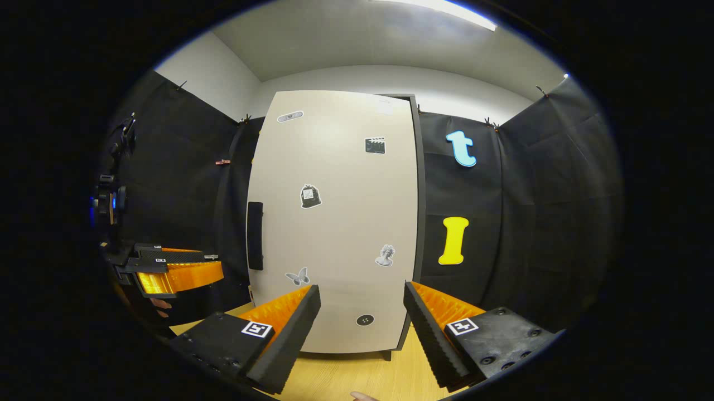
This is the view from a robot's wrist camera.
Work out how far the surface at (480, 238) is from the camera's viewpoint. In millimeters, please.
792

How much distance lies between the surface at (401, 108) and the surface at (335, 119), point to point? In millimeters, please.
156

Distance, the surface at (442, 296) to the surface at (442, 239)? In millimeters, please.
823

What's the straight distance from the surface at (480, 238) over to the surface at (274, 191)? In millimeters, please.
982

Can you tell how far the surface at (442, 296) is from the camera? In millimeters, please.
103

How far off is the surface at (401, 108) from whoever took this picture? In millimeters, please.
352

